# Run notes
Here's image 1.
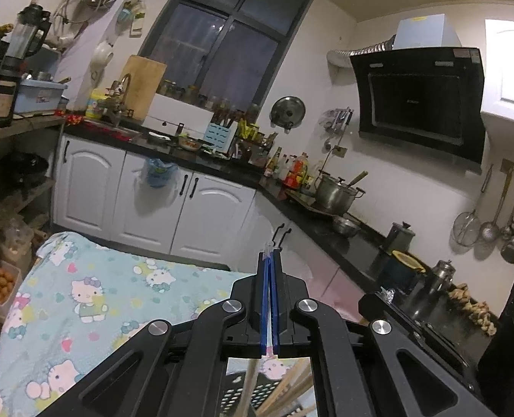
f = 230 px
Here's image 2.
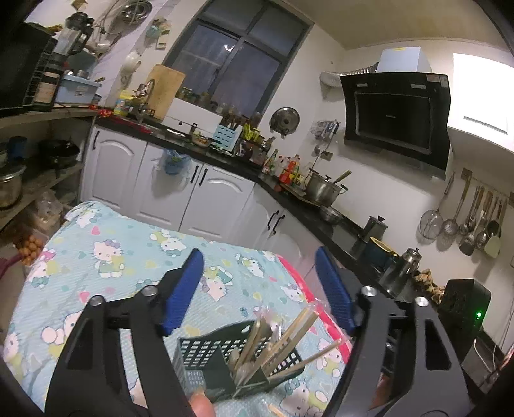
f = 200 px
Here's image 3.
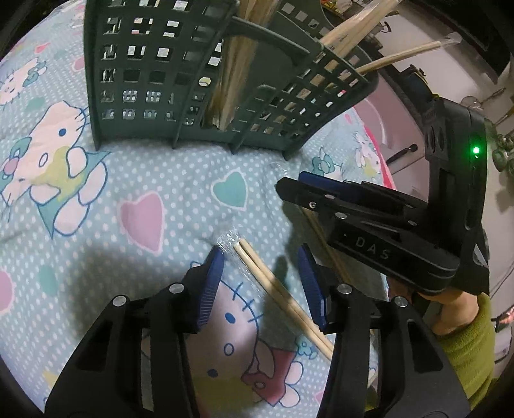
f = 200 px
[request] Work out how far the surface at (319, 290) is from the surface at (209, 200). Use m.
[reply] 0.08 m
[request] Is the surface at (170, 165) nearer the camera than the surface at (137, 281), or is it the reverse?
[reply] The surface at (137, 281), by the look of it.
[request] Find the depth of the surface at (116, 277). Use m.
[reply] Somewhere near 0.08 m.
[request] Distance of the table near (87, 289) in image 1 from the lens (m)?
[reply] 0.39 m from the camera.
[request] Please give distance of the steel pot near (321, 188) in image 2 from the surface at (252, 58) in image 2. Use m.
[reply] About 1.54 m.
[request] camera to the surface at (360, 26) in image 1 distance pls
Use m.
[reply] Maybe 1.66 m.
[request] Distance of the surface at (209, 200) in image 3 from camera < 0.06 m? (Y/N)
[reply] N
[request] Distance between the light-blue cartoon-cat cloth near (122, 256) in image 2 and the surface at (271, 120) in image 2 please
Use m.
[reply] roughly 1.82 m
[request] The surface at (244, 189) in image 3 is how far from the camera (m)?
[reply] 0.14 m or so.
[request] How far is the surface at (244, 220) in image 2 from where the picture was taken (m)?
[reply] Maybe 1.46 m.
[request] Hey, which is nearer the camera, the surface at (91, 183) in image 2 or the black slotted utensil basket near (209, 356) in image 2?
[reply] That would be the black slotted utensil basket near (209, 356) in image 2.
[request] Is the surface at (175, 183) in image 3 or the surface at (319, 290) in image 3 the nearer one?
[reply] the surface at (319, 290) in image 3
